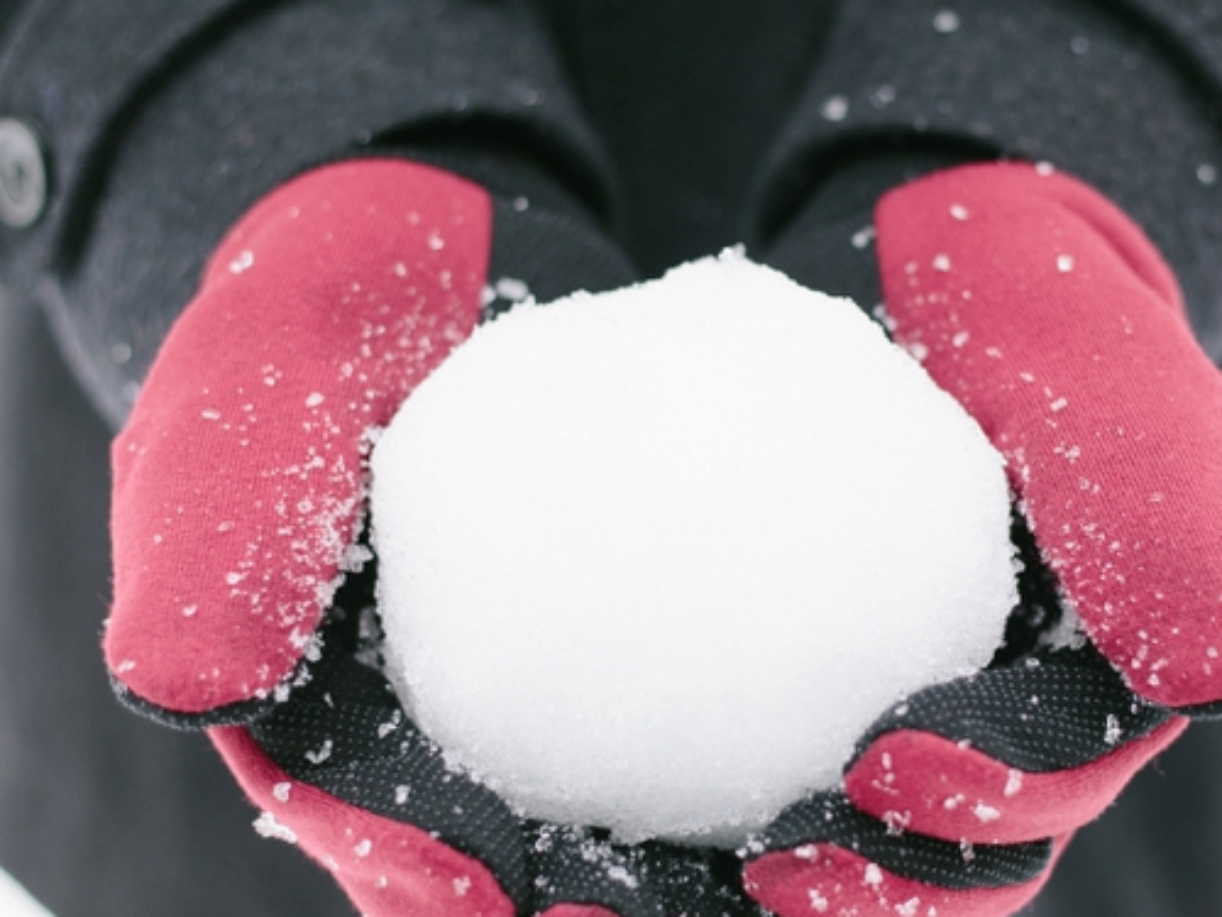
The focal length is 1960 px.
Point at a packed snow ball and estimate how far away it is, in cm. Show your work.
Pixel: (683, 551)
Opposite edges: (380, 610), (1005, 482)
Span in the image = √((1005 - 380)² + (610 - 482)²) = 638 px
Physical span ≈ 11.6 cm
Depth = focal length × physical span / span in the image = 1960 × 11.6 / 638 = 35.6 cm
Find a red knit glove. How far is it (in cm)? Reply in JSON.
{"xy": [311, 622], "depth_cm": 33.9}
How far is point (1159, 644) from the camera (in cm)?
33.2
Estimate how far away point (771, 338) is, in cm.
37.0
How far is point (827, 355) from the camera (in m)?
0.369
